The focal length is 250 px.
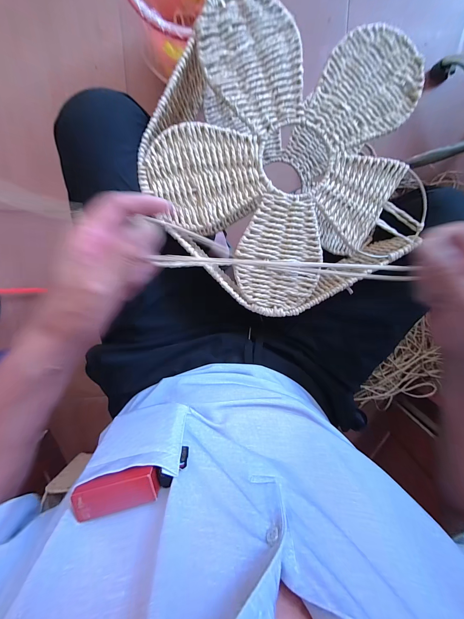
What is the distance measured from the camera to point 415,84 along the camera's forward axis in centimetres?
26.3

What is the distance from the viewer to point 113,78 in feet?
2.02

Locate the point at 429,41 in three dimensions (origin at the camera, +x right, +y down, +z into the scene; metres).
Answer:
(0.551, -0.751, 0.631)

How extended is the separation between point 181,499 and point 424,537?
21.7cm

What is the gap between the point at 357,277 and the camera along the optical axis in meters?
0.31

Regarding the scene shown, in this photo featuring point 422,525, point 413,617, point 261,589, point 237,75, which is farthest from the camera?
point 237,75

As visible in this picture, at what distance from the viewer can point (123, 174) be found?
276mm

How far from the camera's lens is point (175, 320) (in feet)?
1.18

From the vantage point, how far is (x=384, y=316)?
359mm

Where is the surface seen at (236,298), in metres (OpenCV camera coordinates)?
(0.007, -0.016, 0.317)

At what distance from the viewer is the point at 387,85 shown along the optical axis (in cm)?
26.5

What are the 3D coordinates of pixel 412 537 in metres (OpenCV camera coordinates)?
(0.156, 0.194, 0.225)

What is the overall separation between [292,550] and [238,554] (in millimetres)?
38

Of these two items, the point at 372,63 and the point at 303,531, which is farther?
the point at 372,63

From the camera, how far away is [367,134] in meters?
0.28

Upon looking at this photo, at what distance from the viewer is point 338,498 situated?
23.5cm

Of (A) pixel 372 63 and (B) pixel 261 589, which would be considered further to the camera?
(A) pixel 372 63

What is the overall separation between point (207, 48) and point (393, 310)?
15.64 inches

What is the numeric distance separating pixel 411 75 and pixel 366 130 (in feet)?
0.25

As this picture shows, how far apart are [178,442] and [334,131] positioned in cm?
36.9

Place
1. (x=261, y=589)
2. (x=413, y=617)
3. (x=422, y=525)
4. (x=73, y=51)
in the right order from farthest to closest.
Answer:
(x=73, y=51) → (x=422, y=525) → (x=413, y=617) → (x=261, y=589)

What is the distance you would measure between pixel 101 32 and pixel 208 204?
71.2 cm

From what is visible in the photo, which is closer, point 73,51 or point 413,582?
point 413,582
